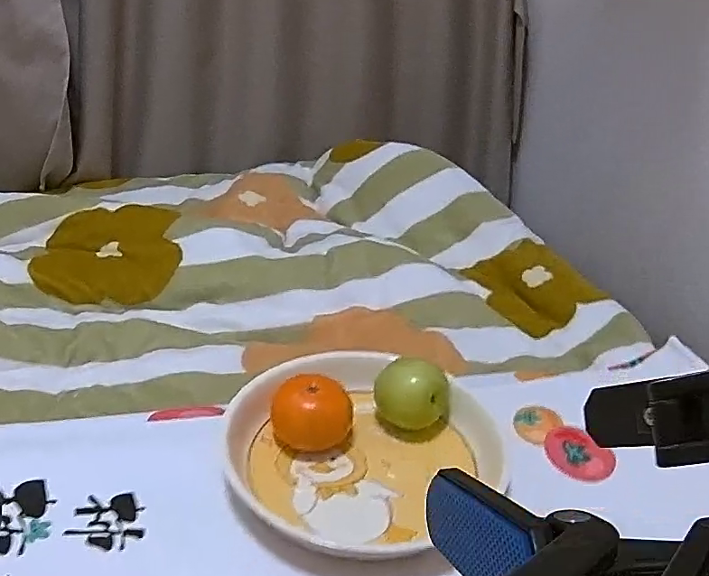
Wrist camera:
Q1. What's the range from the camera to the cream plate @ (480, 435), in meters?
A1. 0.476

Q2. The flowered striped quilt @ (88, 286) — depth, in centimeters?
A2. 98.1

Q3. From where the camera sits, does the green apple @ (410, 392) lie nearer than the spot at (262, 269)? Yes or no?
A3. Yes.

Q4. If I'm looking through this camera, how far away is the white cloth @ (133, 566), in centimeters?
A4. 36.9

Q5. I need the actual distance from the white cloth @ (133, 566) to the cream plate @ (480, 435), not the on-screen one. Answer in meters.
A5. 0.257

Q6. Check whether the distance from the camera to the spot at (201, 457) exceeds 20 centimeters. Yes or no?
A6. Yes.

